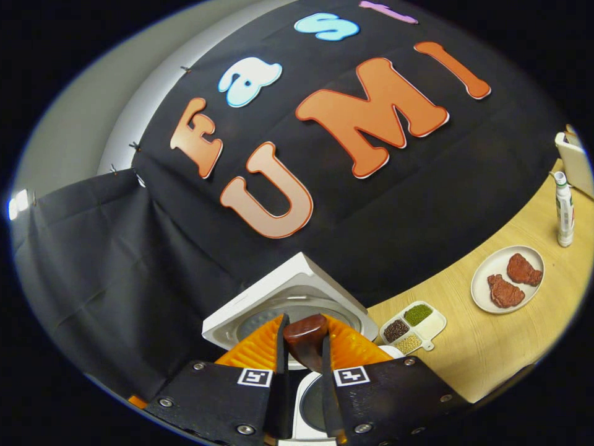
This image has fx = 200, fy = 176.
At what distance from the camera does the spot at (367, 159) appear? 20.9 inches
Camera-to-wooden spoon at pixel (305, 339) range? 3.9 inches
Tell me the distance from the camera to the spot at (318, 237). 27.5 inches
